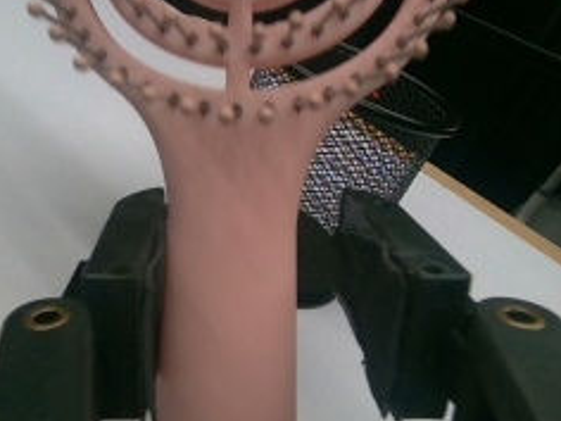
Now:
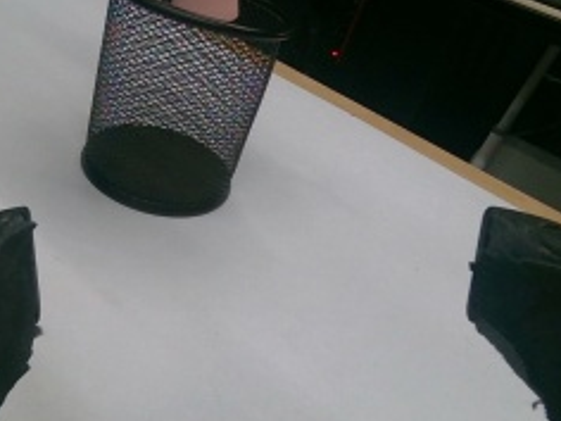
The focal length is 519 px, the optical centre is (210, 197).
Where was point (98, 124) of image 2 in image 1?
hidden
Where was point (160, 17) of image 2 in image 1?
hidden
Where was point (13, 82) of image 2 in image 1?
[102, 126]
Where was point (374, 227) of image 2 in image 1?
hidden
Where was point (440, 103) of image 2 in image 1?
[483, 156]
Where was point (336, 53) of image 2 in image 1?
hidden
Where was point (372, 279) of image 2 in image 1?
hidden
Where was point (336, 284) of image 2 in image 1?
hidden
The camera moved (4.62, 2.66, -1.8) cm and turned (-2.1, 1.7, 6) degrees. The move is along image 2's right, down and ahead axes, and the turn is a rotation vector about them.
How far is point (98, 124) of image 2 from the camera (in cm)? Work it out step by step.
In image 1: hidden, so can't triangulate
Depth: about 25.1 cm
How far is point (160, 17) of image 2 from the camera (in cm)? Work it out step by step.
In image 1: hidden, so can't triangulate
Depth: about 20.6 cm
